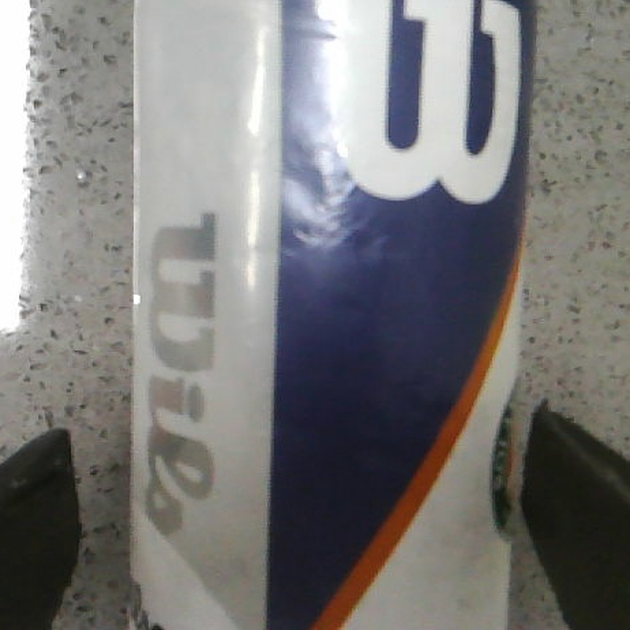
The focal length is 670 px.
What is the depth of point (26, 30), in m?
0.149
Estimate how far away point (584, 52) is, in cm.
17.9
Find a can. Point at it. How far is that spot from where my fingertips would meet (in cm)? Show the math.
Where the fingertips would meet: at (306, 471), depth ≈ 11.7 cm
Can: at (334, 289), depth ≈ 9.2 cm
Ahead = object depth - fingertip depth = 9.2 - 11.7 = -2.5 cm
Right of the fingertips ≈ 0.3 cm
Down from the fingertips ≈ -3.2 cm
Straight-line distance = sqrt(ahead^2 + right^2 + down^2) = sqrt((-2.5)^2 + 0.3^2 + (-3.2)^2) = 4.1 cm
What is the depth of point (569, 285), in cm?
18.3
